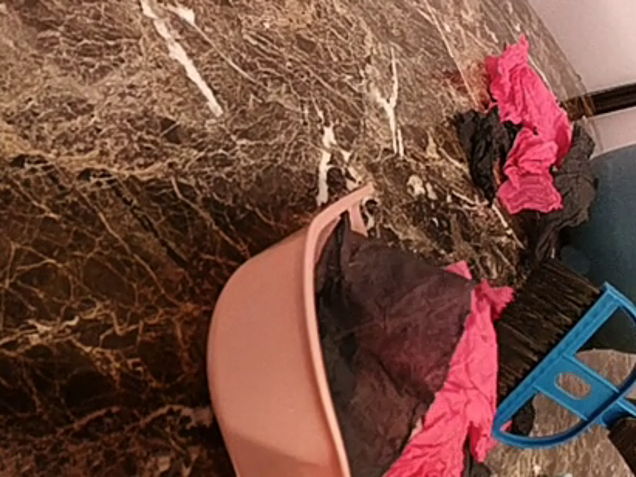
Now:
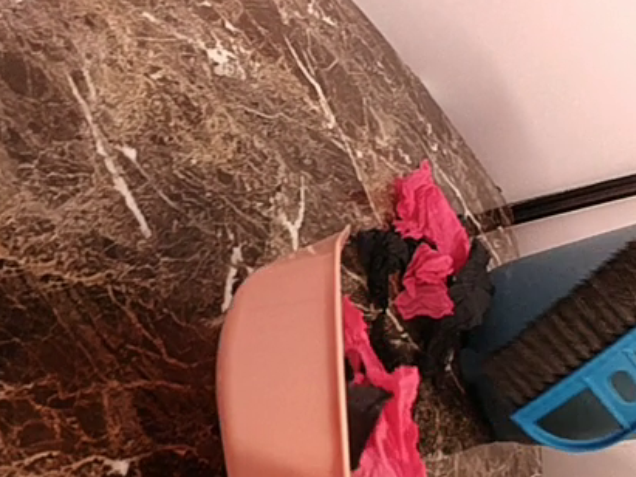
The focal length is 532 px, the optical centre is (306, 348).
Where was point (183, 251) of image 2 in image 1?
[264, 132]
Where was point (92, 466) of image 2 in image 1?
[165, 420]
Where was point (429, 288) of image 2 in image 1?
[533, 179]
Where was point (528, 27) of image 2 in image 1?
out of view
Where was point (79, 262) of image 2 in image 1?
[130, 150]
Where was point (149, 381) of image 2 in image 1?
hidden
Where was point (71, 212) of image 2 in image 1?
[115, 88]
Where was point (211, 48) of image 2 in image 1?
out of view
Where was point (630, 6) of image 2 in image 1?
out of view
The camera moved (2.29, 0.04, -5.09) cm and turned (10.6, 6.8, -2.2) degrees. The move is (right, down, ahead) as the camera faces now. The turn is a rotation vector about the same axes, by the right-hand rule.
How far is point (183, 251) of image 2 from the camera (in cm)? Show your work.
Match in image 1: (264, 132)
Lens distortion: too large to triangulate
Estimated depth ≈ 24.3 cm
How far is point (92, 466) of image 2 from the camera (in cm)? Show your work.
Match in image 1: (165, 420)
Lens distortion: too large to triangulate
Estimated depth ≈ 18.6 cm
